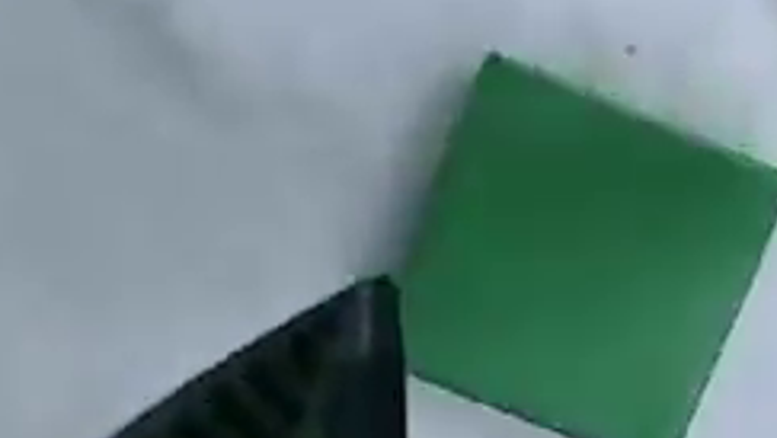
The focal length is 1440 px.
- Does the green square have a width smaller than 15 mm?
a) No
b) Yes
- a
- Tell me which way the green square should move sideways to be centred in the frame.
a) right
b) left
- b
